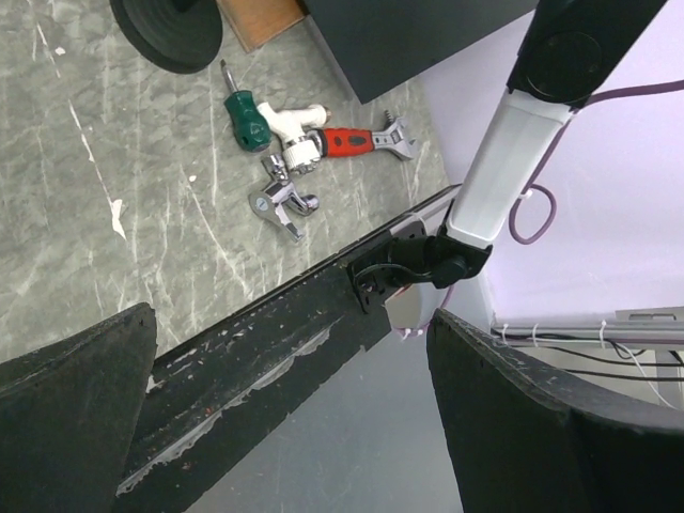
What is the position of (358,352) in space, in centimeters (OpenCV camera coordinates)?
(2.0, 11.9, 57.7)

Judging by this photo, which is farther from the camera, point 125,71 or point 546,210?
point 546,210

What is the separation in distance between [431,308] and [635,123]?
0.398 m

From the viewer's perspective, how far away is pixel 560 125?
0.405 meters

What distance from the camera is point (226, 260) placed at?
443mm

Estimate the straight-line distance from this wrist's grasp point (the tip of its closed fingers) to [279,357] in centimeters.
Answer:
34.6

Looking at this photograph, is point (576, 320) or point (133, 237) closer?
point (133, 237)

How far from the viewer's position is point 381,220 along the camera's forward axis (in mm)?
656

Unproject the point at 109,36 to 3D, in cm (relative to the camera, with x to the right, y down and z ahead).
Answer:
(-19.5, -18.5, 37.3)

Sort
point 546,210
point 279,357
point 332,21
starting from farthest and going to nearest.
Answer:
1. point 546,210
2. point 332,21
3. point 279,357

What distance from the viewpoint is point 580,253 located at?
80.2 centimetres

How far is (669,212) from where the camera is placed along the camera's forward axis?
2.340 feet

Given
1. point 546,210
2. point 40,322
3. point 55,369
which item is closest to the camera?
point 55,369

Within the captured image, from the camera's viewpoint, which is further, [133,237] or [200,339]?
[200,339]

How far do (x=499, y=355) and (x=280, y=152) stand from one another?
44.5 centimetres

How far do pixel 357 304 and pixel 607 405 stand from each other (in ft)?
1.686

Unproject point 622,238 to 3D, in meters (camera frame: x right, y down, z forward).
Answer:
(0.444, -0.028, 0.761)

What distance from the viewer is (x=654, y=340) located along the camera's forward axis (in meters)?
0.746

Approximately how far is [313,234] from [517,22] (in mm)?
481

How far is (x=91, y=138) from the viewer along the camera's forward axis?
0.353m

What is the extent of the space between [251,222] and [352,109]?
0.823 ft

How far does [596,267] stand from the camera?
0.797 meters

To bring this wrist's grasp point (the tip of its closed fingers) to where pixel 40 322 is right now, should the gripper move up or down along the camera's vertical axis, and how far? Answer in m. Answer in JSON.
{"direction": "down", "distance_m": 0.028}

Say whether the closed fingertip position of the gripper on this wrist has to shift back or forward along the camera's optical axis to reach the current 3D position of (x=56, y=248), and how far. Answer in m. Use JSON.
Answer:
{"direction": "forward", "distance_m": 0.176}

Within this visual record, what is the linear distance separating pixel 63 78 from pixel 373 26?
34.5 centimetres

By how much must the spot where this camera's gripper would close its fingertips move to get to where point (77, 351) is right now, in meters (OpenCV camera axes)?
(-0.041, 0.002, -0.053)

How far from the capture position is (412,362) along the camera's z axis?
2.204 ft
